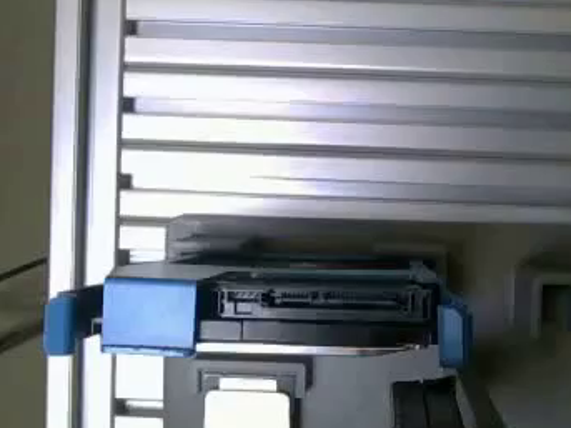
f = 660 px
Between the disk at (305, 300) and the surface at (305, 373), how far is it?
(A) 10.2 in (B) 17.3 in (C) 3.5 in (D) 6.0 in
D
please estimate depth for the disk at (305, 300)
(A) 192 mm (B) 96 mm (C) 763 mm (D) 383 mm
A
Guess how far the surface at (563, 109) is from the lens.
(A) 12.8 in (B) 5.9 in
A
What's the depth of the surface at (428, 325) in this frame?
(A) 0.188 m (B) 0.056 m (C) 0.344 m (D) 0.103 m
A
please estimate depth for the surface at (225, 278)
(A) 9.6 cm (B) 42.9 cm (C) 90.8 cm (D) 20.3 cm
D
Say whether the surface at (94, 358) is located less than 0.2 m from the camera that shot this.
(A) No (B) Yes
A
